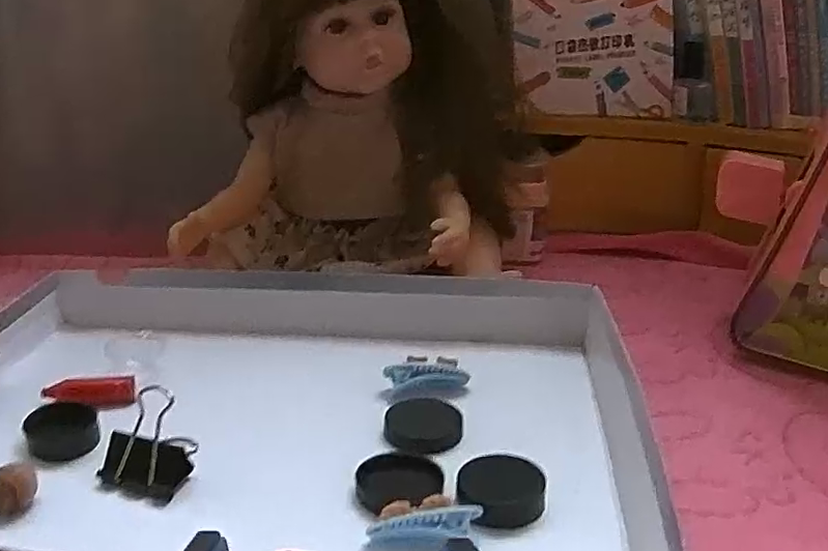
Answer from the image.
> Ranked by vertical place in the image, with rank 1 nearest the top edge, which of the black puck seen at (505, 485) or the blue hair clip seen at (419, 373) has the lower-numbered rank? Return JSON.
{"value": "the blue hair clip"}
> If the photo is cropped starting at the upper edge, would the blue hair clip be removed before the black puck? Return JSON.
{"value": "yes"}
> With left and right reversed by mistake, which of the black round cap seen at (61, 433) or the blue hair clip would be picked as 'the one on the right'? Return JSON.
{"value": "the black round cap"}
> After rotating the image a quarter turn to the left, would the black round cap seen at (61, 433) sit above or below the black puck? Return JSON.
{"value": "below"}
